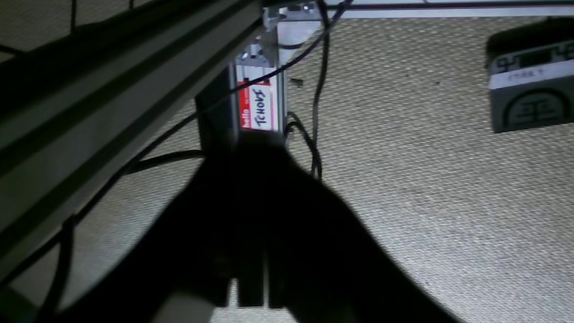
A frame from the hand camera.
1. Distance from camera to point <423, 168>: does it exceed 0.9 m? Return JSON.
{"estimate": false}
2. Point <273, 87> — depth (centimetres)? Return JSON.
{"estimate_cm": 58.0}
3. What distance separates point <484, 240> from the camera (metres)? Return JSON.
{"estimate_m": 0.685}
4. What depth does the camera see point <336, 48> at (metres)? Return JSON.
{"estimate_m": 0.578}
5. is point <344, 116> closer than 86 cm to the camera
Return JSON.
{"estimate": true}
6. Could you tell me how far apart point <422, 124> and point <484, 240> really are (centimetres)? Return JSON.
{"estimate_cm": 23.5}
